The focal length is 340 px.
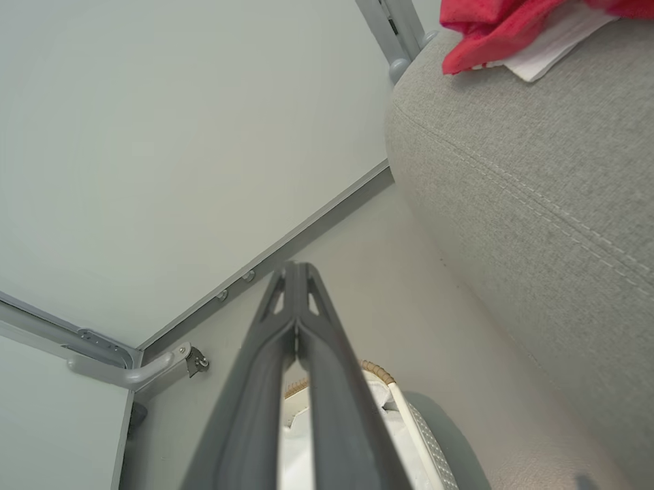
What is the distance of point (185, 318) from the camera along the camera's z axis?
0.913 meters

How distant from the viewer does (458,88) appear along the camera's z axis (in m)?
0.301

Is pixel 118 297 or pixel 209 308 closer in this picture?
pixel 118 297

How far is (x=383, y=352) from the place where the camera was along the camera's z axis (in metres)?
0.592

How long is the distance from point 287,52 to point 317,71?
0.064 meters

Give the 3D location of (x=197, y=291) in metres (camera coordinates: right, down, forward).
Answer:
(-0.351, 0.126, 0.862)

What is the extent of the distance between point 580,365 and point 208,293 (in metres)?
0.825

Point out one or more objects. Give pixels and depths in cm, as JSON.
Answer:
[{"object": "seat", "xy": [584, 203], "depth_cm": 19.4}]

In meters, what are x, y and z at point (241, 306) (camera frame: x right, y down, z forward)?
(-0.241, 0.174, 0.909)

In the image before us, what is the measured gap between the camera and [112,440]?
0.695m

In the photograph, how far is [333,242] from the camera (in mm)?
850

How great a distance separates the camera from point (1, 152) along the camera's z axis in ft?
1.794

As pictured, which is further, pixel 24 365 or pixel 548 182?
pixel 24 365

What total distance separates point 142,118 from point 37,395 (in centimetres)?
63.1

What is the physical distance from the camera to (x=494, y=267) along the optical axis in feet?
0.887

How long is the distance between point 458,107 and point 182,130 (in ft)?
1.695

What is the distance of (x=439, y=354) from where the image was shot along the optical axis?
0.540 meters
